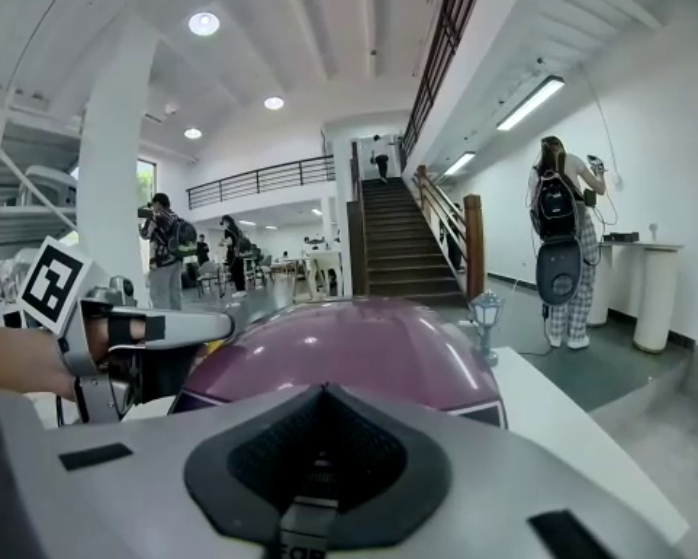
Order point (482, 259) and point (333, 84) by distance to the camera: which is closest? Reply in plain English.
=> Point (482, 259) is in front.
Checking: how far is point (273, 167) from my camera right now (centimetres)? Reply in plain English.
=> Somewhere near 642 centimetres.
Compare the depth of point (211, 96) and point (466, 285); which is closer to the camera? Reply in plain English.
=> Point (466, 285), I think.
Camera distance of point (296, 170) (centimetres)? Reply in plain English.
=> Looks like 650 centimetres.
